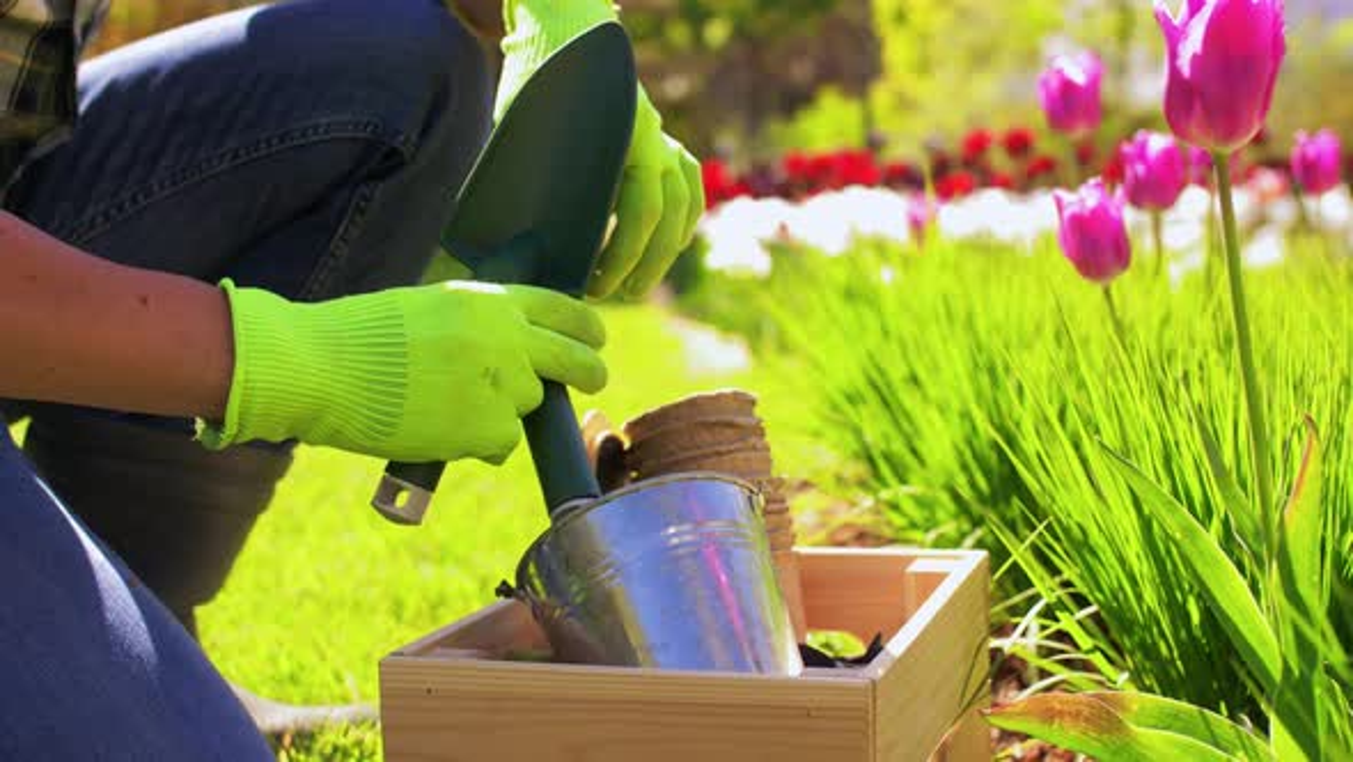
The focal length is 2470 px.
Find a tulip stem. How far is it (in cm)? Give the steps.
Position in the image: (1241, 336)
Endpoints: (1218, 152), (1264, 515)
Span in pixels = sqrt((1264 - 1218)^2 + (515 - 152)^2) = 366 px
Real span: about 16.9 cm
Distance = focal length * real span / span in pixels = 2470 * 16.9 / 366 = 114.1 cm
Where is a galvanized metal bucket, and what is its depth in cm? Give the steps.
Position in the image: (663, 581)
Endpoints: (519, 565), (780, 593)
Span in pixels = sqrt((780 - 519)^2 + (593 - 565)^2) = 262 px
Real span: about 12.9 cm
Distance = focal length * real span / span in pixels = 2470 * 12.9 / 262 = 121.6 cm
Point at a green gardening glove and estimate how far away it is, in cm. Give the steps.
Position in the image: (404, 368)
Endpoints: (235, 382), (597, 354)
Span in pixels = sqrt((597 - 235)^2 + (382 - 354)^2) = 363 px
Real span: about 18.8 cm
Distance = focal length * real span / span in pixels = 2470 * 18.8 / 363 = 127.9 cm
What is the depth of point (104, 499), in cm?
166.8
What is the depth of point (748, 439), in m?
1.43
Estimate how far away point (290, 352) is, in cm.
124.7
